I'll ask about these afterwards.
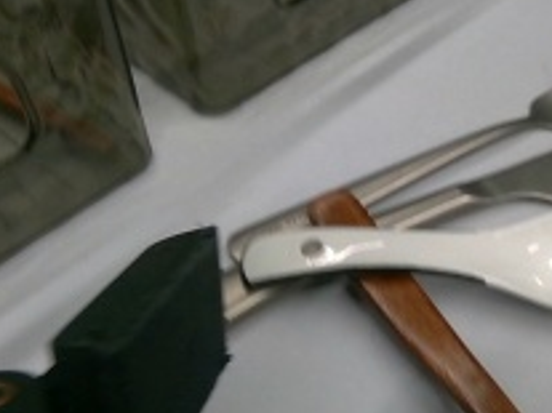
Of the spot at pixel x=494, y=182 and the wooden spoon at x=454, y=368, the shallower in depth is the wooden spoon at x=454, y=368.
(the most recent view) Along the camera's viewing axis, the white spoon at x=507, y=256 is one hundred sixty-one millimetres out.
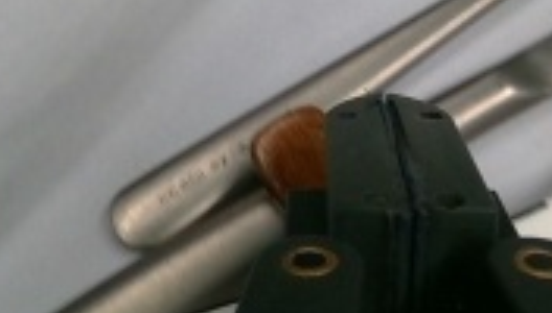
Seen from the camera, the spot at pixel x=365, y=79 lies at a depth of one hundred thirty-six millimetres.
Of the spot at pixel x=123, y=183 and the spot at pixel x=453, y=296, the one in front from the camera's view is the spot at pixel x=453, y=296.
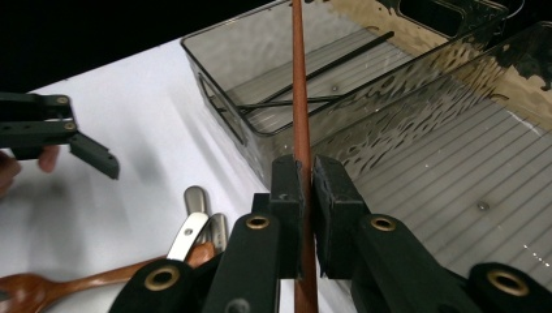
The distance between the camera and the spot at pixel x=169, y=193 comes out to two hundred fifty-three millimetres.
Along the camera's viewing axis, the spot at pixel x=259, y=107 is three hundred four millimetres out.
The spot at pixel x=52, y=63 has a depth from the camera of four hundred millimetres.
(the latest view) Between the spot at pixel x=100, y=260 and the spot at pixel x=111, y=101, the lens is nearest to the spot at pixel x=100, y=260.
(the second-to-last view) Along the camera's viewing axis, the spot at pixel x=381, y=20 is one hundred forty-four millimetres out.
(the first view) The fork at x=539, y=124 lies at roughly two hundred fifteen millimetres from the camera.
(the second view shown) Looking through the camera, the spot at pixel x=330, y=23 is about one hundred forty-three millimetres away.
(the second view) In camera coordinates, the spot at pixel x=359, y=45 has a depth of one hundred forty-one millimetres.
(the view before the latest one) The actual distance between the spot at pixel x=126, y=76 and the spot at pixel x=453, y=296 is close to eighty-four millimetres.
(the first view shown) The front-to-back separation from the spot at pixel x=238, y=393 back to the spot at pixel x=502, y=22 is one hundred ten millimetres.
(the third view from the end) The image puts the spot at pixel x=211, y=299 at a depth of ninety-three millimetres.
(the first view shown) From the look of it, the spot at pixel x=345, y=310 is one hundred sixty-nine millimetres from the camera.
